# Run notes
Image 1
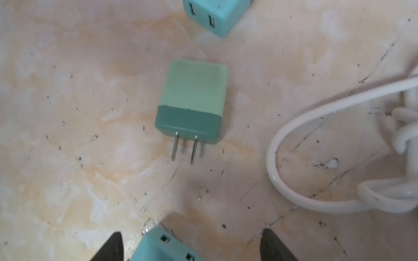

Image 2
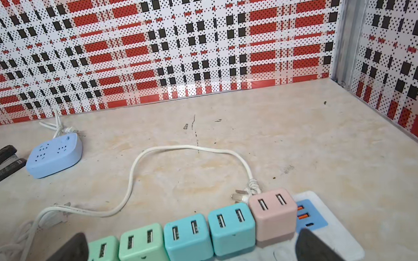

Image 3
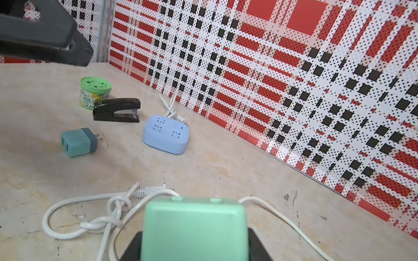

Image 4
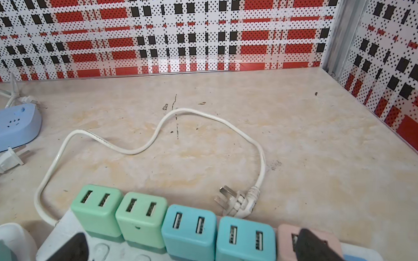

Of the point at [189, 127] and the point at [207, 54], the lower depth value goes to the point at [189, 127].
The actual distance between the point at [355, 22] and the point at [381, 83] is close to 0.15 m.
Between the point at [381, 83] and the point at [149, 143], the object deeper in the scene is the point at [381, 83].
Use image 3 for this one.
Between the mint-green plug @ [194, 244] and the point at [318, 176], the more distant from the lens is the point at [318, 176].
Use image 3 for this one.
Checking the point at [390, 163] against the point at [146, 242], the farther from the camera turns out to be the point at [390, 163].
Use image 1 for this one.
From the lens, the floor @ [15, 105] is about 0.17 m away.
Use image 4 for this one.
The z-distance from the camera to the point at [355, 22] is 0.51 m.
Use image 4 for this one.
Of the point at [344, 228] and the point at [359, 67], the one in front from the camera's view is the point at [344, 228].
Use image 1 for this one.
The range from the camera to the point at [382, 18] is 0.16 m.
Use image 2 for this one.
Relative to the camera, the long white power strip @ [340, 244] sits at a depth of 0.22 m.
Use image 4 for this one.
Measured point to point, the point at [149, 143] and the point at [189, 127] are 0.08 m apart.
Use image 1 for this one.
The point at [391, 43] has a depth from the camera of 0.16 m.
